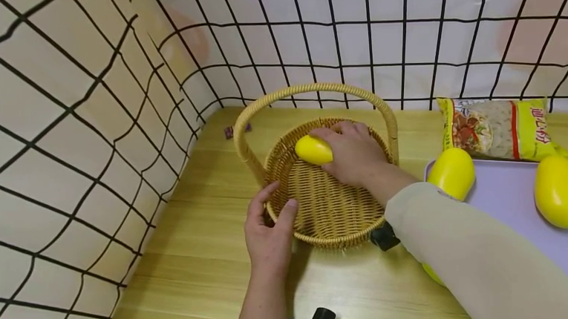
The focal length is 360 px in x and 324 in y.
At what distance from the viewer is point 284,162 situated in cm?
60.8

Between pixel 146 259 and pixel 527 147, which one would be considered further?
pixel 146 259

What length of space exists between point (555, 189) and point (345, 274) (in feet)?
1.07

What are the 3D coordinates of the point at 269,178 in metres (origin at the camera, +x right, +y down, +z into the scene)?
(-0.020, 0.032, 0.563)

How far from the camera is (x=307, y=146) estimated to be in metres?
0.58

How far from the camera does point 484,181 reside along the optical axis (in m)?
0.52

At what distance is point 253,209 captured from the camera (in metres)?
0.51

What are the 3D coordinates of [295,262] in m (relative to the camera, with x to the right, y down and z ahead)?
(0.018, 0.167, 0.525)

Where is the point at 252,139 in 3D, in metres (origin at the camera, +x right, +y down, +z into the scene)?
(-0.056, -0.042, 0.698)

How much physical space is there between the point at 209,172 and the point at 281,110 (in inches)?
7.43

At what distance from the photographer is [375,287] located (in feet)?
1.56

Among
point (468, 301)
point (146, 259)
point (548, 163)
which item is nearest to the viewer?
point (468, 301)

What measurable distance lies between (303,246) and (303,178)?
0.436 feet

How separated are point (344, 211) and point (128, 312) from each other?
33.9cm

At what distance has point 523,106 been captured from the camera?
53.5 cm

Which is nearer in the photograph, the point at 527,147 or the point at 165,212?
the point at 527,147

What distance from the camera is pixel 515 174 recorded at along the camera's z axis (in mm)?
501

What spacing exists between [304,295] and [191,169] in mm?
336

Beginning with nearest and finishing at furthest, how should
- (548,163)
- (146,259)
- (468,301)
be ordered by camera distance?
1. (468,301)
2. (548,163)
3. (146,259)

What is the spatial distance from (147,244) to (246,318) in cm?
24.2

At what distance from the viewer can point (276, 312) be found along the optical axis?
0.44m

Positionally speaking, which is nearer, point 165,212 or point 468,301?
point 468,301

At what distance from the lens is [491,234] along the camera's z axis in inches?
11.16
